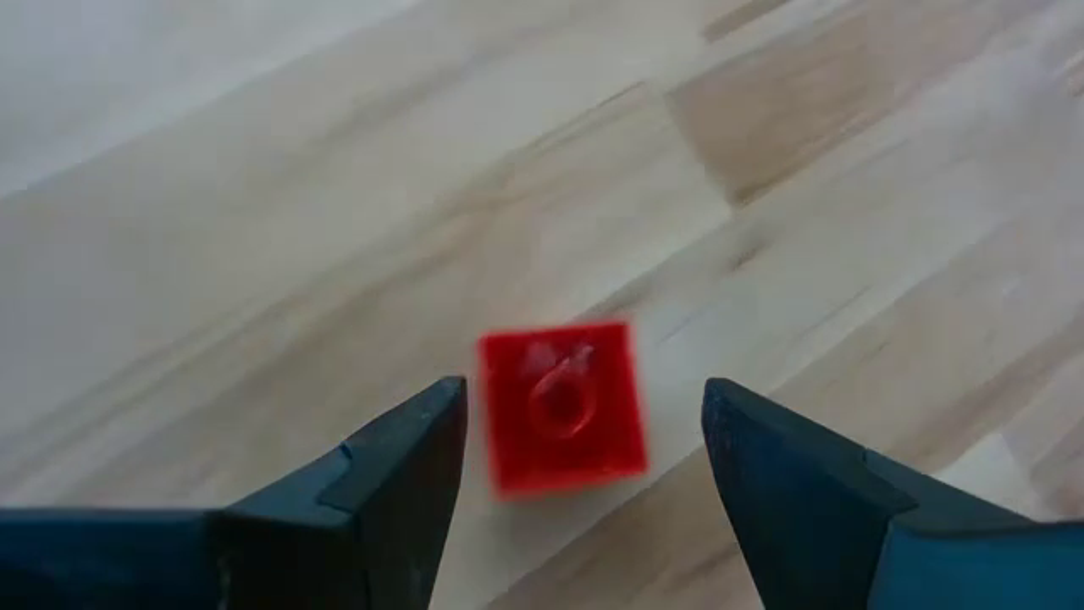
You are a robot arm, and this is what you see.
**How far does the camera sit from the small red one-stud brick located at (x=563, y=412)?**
11.5 centimeters.

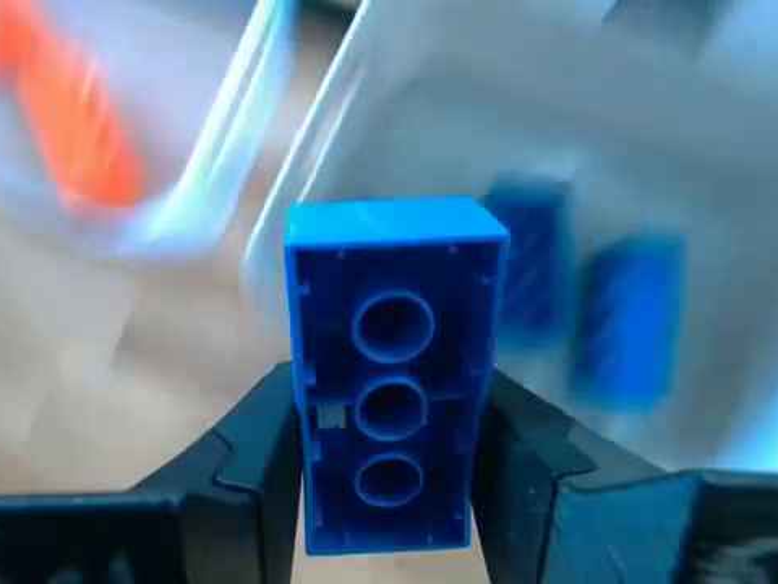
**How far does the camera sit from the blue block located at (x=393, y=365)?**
8.4 centimeters.

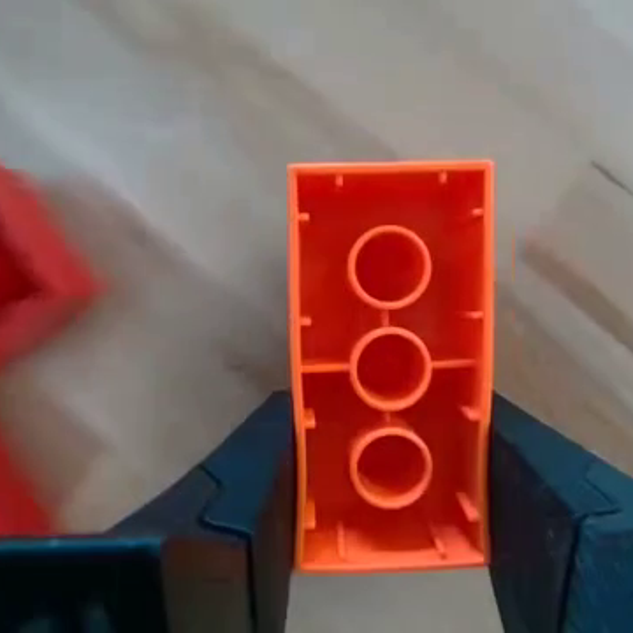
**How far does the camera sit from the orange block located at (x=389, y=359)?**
9.4 centimeters.

